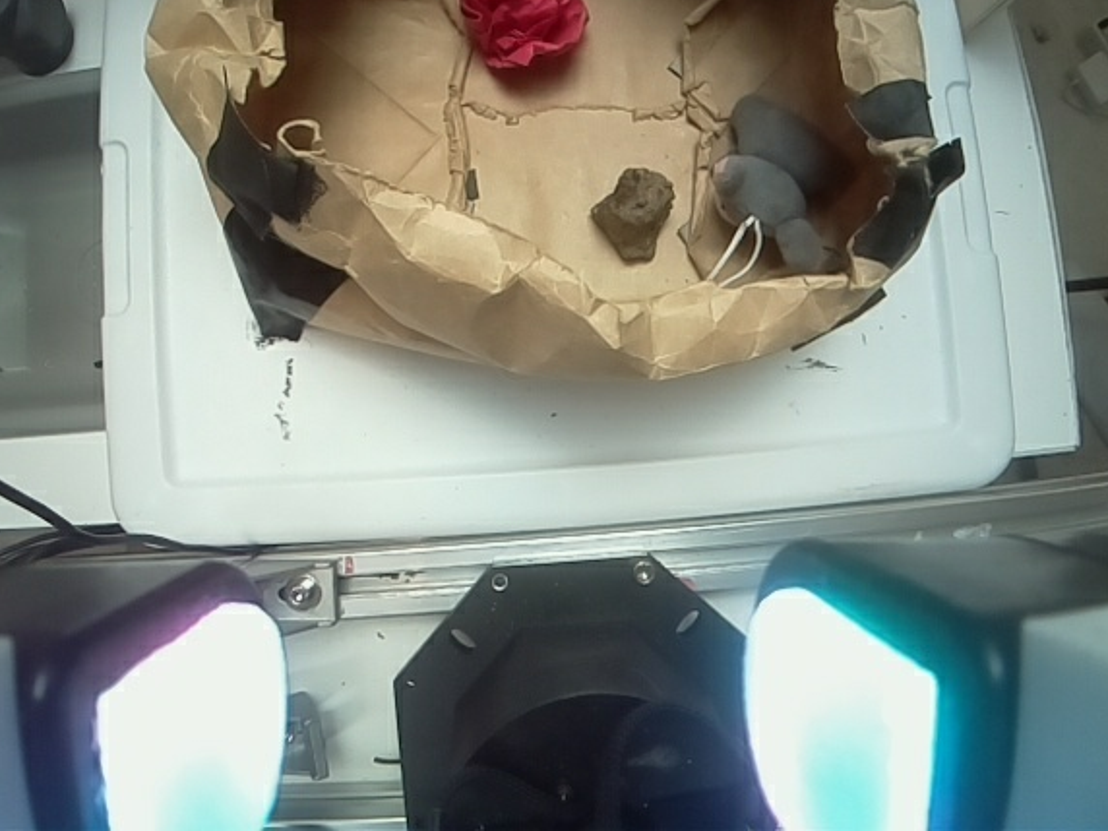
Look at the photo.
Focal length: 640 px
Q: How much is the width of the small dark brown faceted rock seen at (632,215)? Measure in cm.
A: 2.9 cm
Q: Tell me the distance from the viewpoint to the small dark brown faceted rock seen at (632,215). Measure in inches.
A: 10.4 in
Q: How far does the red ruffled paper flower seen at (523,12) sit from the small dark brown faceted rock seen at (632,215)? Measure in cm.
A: 9.7 cm
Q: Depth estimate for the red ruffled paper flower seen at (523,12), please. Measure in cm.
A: 26.4 cm
